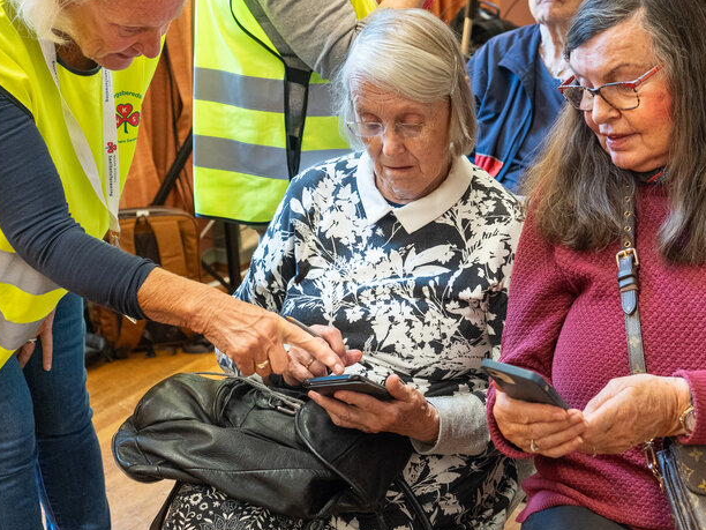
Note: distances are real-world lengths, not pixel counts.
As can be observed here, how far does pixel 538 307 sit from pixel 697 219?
284 millimetres

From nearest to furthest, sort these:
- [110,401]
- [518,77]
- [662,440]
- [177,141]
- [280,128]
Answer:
[662,440]
[280,128]
[518,77]
[110,401]
[177,141]

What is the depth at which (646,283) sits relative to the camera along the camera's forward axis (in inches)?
57.0

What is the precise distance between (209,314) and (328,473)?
315 mm

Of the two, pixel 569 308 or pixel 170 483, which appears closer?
pixel 569 308

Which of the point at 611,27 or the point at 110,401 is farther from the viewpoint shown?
the point at 110,401

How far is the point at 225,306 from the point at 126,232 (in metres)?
2.18

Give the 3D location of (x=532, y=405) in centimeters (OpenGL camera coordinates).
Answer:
(25, -20, -134)

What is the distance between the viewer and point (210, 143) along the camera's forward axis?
2.18m

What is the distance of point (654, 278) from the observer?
144cm

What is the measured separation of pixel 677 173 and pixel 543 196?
0.73 feet

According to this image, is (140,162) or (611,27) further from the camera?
(140,162)

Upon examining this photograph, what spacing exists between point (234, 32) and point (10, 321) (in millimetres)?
784

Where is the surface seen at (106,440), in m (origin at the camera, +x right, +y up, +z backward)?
(-0.73, -0.52, -2.95)

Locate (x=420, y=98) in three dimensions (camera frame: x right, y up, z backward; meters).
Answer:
(0.12, 0.28, -1.64)

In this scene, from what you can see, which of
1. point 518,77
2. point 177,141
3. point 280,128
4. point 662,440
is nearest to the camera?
point 662,440

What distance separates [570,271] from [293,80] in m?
0.83

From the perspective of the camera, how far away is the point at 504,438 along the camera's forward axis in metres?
1.45

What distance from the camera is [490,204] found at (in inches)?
65.9

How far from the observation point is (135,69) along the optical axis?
5.89 feet

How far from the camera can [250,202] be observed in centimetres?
219

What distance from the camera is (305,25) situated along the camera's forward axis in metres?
1.92

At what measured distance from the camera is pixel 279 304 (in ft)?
5.98
